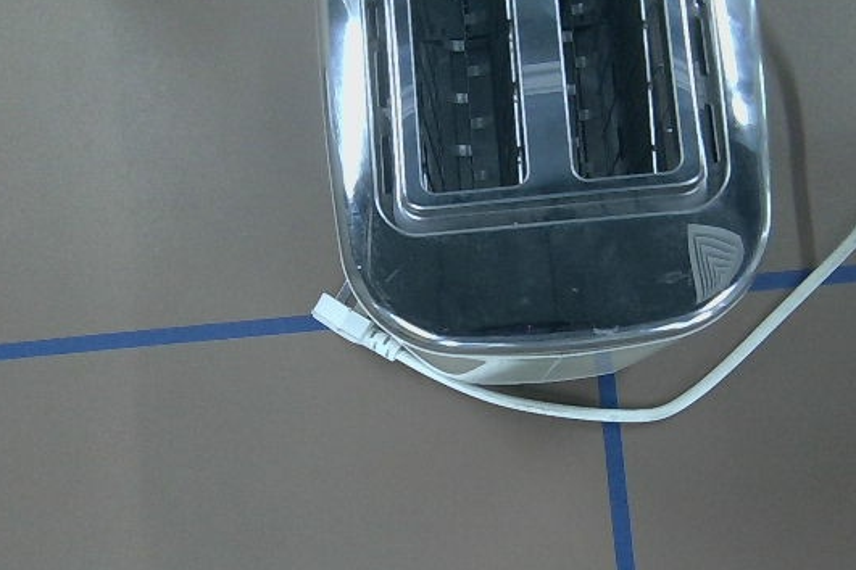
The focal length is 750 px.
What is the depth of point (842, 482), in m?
0.413
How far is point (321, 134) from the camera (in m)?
0.453
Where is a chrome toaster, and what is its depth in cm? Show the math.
Position in the image: (544, 156)
Edge pixels: (331, 182), (769, 182)
Size in pixels = 769 - 331 = 438 px
Physical size: about 14.9 cm
Distance from the camera = focal length * physical size / size in pixels = 750 * 14.9 / 438 = 25.5 cm
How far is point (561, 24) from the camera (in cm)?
26.8
